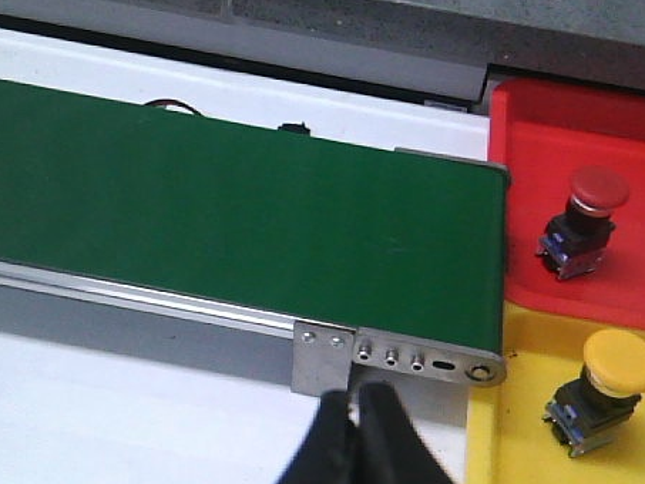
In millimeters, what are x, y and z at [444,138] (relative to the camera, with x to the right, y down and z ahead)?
(104, -87, 590)

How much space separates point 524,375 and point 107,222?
0.266m

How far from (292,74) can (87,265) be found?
1.030 feet

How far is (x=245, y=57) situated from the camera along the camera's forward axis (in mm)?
634

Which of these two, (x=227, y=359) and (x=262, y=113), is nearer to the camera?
(x=227, y=359)

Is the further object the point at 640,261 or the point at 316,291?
the point at 640,261

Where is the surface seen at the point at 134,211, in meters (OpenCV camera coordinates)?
(-0.109, -0.018, 0.415)

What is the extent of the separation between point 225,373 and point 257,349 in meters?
0.025

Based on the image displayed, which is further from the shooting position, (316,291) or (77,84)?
(77,84)

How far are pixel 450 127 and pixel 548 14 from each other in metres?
0.116

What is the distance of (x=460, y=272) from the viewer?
1.301 feet

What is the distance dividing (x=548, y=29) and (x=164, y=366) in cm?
37.7

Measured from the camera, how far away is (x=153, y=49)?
2.127 ft

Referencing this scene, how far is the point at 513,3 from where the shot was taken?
56.1 cm

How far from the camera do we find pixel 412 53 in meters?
0.585

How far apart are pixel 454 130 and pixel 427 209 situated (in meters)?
0.191

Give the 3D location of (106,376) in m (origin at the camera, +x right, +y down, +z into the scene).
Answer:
(-0.127, 0.079, 0.420)

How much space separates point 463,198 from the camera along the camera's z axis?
0.439 meters

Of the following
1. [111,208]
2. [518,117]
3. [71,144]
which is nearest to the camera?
[111,208]

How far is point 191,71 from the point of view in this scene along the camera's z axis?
24.80 inches

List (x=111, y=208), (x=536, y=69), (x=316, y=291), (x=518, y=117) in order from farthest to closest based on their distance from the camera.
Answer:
(x=518, y=117), (x=536, y=69), (x=111, y=208), (x=316, y=291)

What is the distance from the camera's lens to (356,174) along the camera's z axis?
44.9cm

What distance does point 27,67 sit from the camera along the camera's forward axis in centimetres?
62.0
